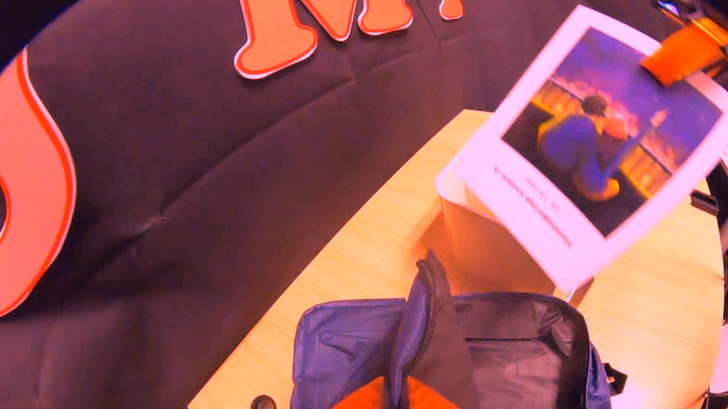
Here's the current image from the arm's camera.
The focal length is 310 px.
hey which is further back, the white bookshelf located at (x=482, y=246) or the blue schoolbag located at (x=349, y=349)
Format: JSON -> {"value": "white bookshelf"}
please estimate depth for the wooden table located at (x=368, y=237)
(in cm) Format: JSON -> {"value_cm": 59}
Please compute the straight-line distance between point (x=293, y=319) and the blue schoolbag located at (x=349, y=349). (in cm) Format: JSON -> {"value_cm": 20}
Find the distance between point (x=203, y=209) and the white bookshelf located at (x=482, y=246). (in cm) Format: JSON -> {"value_cm": 36}
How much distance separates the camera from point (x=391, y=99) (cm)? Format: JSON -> {"value_cm": 55}
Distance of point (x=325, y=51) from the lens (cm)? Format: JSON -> {"value_cm": 36}
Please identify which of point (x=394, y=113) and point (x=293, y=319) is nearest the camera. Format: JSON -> {"value": "point (x=293, y=319)"}
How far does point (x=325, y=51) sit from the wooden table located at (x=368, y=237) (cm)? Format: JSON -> {"value_cm": 40}
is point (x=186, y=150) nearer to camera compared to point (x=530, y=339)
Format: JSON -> {"value": true}
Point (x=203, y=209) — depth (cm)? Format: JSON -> {"value_cm": 32}
